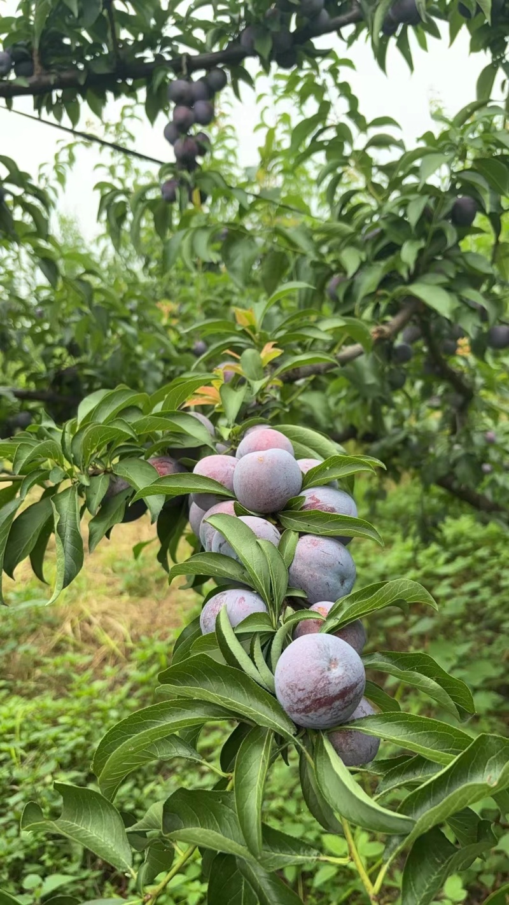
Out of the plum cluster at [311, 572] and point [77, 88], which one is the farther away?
point [77, 88]

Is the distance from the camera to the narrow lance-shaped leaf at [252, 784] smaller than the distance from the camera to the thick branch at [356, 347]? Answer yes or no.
yes

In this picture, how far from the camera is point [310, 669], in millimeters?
425 millimeters

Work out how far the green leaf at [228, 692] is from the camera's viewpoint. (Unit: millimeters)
437 millimeters

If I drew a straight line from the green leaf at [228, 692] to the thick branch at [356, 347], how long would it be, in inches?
26.4 inches

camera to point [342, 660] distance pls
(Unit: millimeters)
432 millimeters

